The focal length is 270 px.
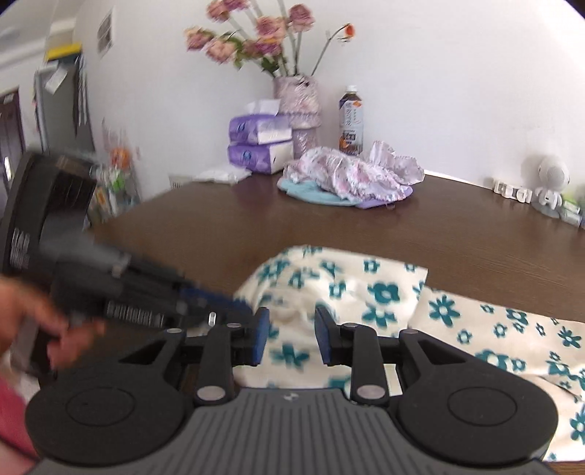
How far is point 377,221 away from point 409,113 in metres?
0.38

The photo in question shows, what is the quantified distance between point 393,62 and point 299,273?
24.12 inches

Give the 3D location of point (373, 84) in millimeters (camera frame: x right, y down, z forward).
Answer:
(208, -415, 589)

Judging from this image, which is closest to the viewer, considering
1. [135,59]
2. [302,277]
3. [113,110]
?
[302,277]

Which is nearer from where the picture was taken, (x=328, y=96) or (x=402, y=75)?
(x=402, y=75)

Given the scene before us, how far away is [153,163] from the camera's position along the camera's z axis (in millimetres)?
1437

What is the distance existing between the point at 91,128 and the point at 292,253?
2.82 metres

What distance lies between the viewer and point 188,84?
3.220 ft

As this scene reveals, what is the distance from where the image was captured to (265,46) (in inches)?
20.21

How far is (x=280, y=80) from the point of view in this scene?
61.6cm

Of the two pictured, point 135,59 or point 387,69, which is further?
point 135,59

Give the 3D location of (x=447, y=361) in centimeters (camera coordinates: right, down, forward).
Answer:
(4.7, 3.4, 6.8)

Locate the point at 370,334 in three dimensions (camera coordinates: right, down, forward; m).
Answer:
(0.027, 0.031, 0.090)

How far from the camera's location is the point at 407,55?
0.50 metres

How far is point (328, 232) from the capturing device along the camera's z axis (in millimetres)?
375

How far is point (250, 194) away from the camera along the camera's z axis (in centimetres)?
52.7

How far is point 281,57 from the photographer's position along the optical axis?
56.2 cm

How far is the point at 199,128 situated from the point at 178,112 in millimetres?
183

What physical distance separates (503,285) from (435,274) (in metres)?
0.09

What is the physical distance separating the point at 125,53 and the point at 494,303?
2.05 meters

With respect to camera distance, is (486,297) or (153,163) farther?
(153,163)

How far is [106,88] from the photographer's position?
1466mm

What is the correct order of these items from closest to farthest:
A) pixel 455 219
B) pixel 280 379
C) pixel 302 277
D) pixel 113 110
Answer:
pixel 280 379
pixel 302 277
pixel 455 219
pixel 113 110
